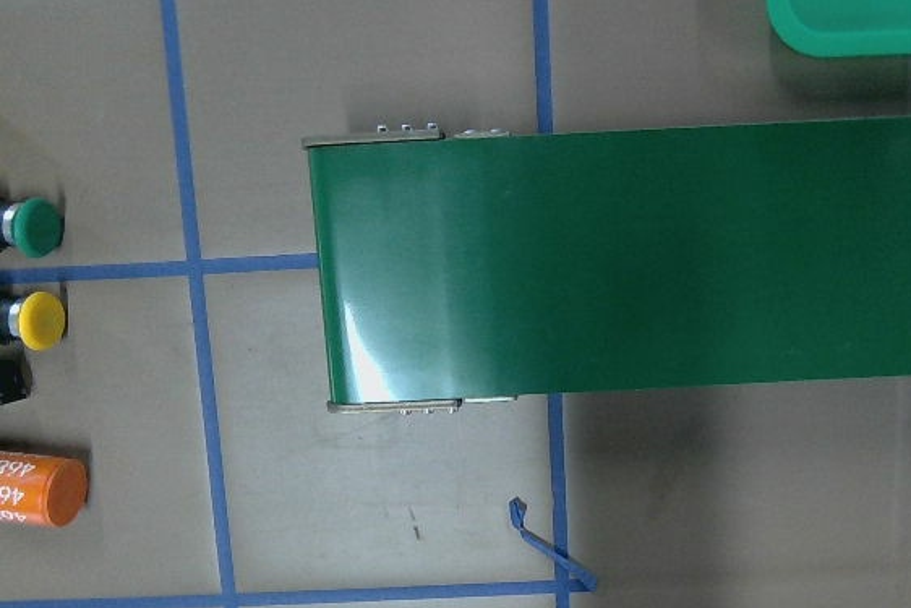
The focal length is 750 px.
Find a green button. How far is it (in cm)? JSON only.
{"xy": [38, 227], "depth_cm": 48.2}
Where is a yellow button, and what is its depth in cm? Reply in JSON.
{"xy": [41, 316], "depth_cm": 48.9}
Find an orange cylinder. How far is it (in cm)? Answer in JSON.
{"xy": [41, 487], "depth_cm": 48.6}
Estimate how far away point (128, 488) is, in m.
0.530
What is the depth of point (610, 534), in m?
0.534
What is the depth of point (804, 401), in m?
0.521
